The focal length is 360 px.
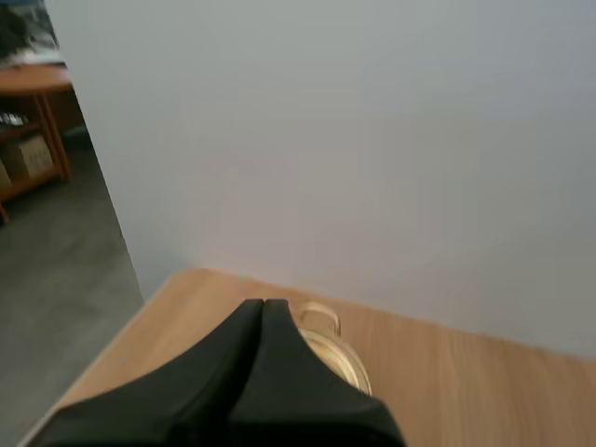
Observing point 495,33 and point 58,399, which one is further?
point 58,399

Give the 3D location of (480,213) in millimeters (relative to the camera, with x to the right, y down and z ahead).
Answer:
(204, -10, 419)

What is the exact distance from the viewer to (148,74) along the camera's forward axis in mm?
443

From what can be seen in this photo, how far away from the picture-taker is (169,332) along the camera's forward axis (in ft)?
1.613

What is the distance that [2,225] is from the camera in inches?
75.06

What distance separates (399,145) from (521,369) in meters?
0.335

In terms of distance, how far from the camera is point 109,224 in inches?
77.39

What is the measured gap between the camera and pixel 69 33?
44.3 centimetres

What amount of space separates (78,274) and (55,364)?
1.625ft

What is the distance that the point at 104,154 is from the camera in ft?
1.759

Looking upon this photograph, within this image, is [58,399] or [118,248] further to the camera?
[118,248]

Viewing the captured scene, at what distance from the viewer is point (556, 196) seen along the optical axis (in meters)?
0.385

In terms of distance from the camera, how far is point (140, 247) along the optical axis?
627 mm

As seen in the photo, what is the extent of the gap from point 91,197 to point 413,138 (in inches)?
89.67

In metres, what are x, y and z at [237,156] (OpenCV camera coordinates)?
(-0.087, -0.085, 0.471)

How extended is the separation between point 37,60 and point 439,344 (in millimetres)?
2445

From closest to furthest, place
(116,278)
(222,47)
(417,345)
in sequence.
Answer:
(222,47) < (417,345) < (116,278)

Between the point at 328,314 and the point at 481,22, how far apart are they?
32.7 cm

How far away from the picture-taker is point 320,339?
1.320 ft

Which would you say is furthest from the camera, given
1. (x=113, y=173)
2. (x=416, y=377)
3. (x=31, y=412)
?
(x=31, y=412)

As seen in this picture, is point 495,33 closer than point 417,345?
Yes

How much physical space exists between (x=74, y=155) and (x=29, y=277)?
1.376m

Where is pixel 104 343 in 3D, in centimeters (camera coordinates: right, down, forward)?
(-74.3, 44.9, 133.6)
